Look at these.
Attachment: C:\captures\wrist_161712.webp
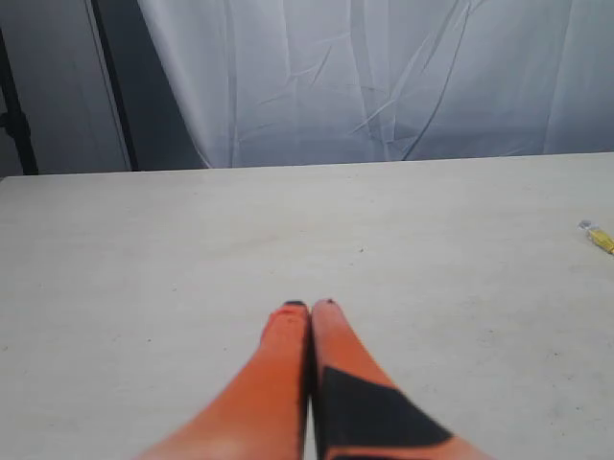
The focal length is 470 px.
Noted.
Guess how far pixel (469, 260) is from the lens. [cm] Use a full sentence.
The z-distance from the camera to pixel (469, 260) is 47.2 cm.
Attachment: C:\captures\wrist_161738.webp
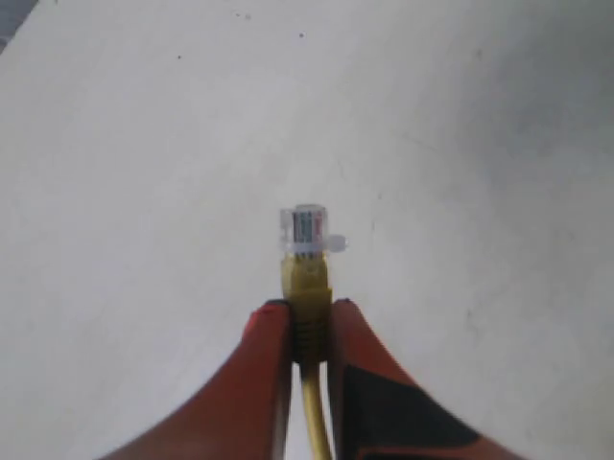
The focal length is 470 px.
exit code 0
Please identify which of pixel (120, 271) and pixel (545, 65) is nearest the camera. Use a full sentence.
Between pixel (120, 271) and pixel (545, 65), the one closer to the camera is pixel (545, 65).
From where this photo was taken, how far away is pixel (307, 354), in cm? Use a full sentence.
The z-distance from the camera to pixel (307, 354) is 11.5 cm.
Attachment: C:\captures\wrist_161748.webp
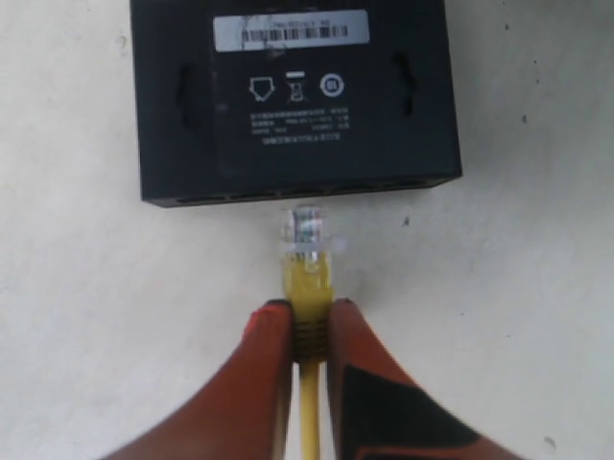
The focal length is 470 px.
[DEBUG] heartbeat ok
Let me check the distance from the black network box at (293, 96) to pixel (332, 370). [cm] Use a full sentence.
As the crow flies, the black network box at (293, 96) to pixel (332, 370) is 6.5 cm.
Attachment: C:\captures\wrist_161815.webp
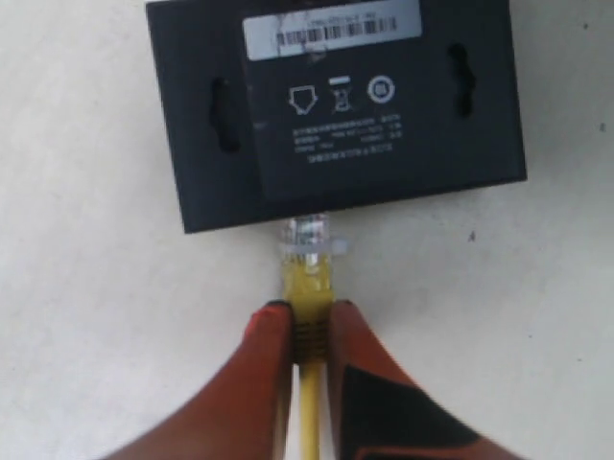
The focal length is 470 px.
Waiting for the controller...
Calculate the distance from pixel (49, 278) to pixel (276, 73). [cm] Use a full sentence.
distance from pixel (49, 278) to pixel (276, 73) is roughly 8.3 cm
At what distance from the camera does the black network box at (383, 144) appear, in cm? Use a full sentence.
The black network box at (383, 144) is at a depth of 10.3 cm.
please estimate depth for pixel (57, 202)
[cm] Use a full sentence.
Pixel (57, 202) is at a depth of 13.0 cm.
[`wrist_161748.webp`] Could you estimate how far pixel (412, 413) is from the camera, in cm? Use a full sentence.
Pixel (412, 413) is at a depth of 7.1 cm.
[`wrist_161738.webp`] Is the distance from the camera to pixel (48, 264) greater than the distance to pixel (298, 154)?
Yes.
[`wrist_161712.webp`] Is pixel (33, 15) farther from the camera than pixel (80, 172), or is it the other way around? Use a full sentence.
From the camera's viewpoint, the farther of pixel (33, 15) and pixel (80, 172) is pixel (80, 172).
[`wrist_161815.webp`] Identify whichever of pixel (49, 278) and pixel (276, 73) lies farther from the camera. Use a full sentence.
Between pixel (49, 278) and pixel (276, 73), the greater distance from the camera belongs to pixel (49, 278).
